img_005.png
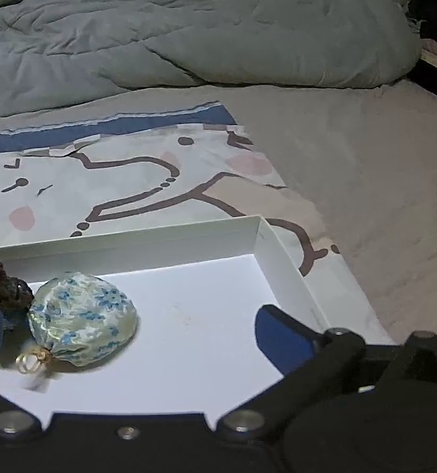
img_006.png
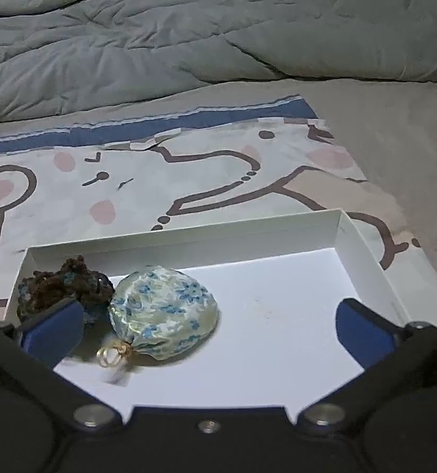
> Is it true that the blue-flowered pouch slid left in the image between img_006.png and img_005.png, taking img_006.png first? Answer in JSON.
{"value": "yes"}
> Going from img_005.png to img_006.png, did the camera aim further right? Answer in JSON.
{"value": "no"}
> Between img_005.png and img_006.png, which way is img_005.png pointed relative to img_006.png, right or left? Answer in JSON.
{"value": "right"}
